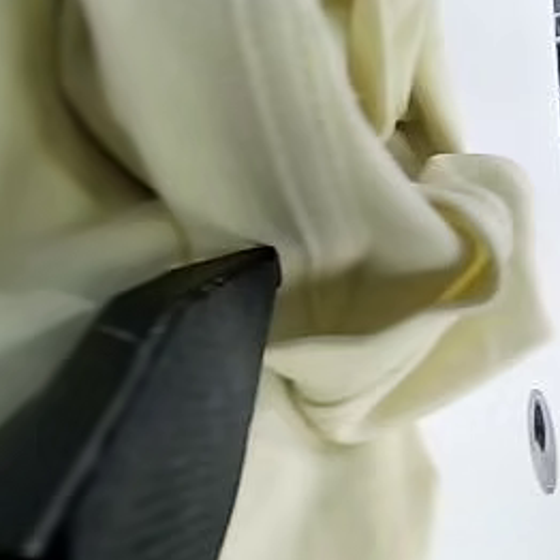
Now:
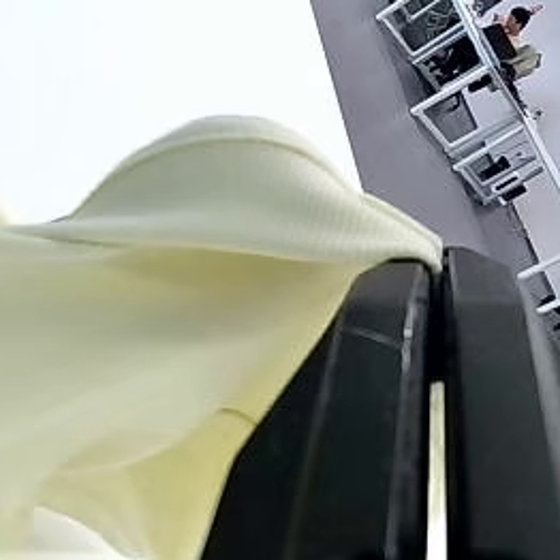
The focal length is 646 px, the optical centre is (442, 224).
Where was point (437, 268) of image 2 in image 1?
on the gripper
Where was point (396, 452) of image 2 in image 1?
on the gripper
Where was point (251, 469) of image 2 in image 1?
on the gripper
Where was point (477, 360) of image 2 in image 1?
on the gripper
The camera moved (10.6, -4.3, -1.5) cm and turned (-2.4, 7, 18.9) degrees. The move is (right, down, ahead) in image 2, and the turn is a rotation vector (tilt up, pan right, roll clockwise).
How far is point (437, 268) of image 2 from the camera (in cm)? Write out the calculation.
Same point in image 1: it moves with the camera, so can't triangulate
Depth by eye ≈ 9.4 cm
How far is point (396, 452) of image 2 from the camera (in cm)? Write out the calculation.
Same point in image 1: it moves with the camera, so can't triangulate
Depth by eye ≈ 6.1 cm
